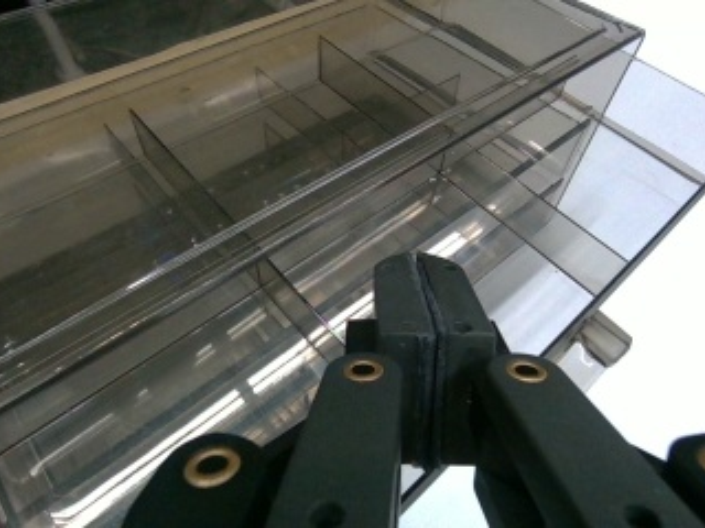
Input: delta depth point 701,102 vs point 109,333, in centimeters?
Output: About 24.3 cm.
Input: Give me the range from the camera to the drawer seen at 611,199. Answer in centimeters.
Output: About 26.1 cm.
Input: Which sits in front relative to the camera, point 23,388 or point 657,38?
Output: Point 23,388.
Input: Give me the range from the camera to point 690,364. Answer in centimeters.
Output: About 20.3 cm.
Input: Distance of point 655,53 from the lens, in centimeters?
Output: About 35.6 cm.
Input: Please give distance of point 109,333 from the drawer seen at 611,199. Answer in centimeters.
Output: About 26.4 cm.
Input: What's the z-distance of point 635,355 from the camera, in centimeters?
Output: About 20.5 cm.
